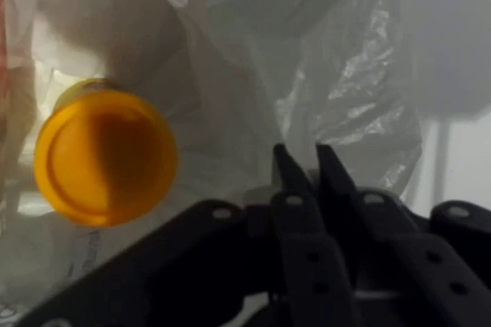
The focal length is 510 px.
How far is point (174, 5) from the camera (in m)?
0.212
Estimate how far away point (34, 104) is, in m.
0.219
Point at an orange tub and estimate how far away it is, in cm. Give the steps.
Pixel: (105, 159)
Endpoints: (44, 123), (165, 194)
Apparent span = √((165 − 44)² + (194 − 123)²) = 140 px
Physical span ≈ 5.1 cm
Distance from the camera = focal length × physical span ÷ apparent span = 510 × 5.1 ÷ 140 = 18.6 cm
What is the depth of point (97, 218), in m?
0.186
